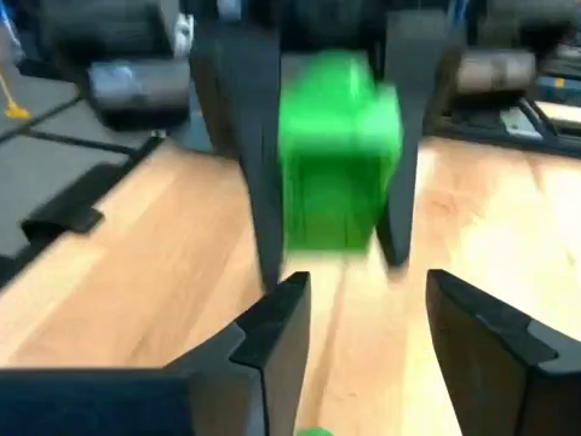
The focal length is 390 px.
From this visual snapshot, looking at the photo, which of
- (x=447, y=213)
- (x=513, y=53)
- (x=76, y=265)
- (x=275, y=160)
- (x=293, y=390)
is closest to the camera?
(x=293, y=390)

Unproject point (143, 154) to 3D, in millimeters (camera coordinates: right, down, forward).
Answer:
(-156, -68, 438)

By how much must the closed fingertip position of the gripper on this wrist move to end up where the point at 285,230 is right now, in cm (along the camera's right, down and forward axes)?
(-2.2, -1.6, 0.3)

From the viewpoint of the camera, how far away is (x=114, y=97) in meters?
0.157

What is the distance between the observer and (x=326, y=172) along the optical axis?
10.1 cm

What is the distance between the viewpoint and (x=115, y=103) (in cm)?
16.0

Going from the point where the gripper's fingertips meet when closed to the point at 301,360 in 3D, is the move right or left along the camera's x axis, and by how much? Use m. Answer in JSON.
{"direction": "left", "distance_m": 0.018}

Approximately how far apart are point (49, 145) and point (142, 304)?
231.1 cm

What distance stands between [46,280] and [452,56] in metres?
0.302

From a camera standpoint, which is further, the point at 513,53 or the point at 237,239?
the point at 237,239

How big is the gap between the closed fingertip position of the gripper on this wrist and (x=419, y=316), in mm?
185

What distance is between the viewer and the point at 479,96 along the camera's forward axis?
165 millimetres

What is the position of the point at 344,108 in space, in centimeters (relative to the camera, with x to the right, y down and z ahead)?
(1.3, -2.7, 9.5)

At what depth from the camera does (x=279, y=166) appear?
11.6cm

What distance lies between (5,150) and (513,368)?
2.616m

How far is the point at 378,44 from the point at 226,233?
0.750 ft

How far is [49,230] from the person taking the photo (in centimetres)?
34.1

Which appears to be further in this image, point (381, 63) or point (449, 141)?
point (449, 141)

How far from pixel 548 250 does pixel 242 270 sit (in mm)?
266

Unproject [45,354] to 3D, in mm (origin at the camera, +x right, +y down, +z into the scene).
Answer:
(-147, 82, 251)

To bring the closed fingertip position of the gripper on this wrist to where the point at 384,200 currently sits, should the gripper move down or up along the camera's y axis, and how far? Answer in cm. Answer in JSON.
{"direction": "up", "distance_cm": 2.4}

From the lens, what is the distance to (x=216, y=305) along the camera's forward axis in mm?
280

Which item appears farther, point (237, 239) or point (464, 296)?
point (237, 239)

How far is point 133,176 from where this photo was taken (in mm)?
405

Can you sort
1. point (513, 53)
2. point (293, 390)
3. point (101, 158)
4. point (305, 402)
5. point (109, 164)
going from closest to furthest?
1. point (293, 390)
2. point (513, 53)
3. point (305, 402)
4. point (109, 164)
5. point (101, 158)

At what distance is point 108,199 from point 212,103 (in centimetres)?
27.3

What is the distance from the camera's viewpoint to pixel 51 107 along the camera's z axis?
8.469 feet
